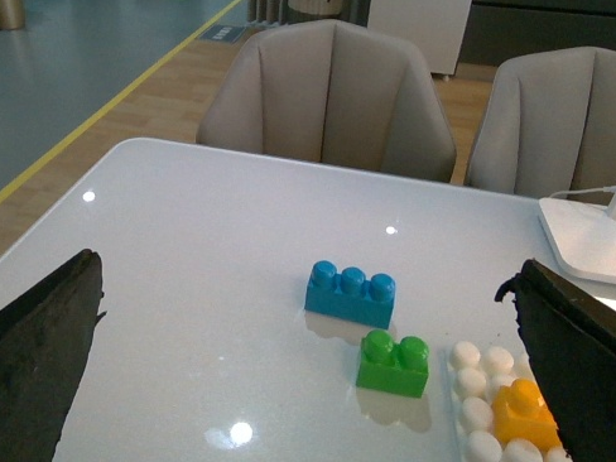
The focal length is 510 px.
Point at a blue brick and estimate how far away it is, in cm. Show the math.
Location: (345, 297)
Endpoints: (308, 283), (392, 303)
Size in pixels = sqrt((392 - 308)**2 + (303 - 283)**2) = 86 px
Real size ~ 9.2 cm
Depth = focal length * real size / size in pixels = 510 * 9.2 / 86 = 54.6 cm
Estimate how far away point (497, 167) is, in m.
0.87
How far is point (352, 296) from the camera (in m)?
0.54
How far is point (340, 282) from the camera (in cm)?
55.4
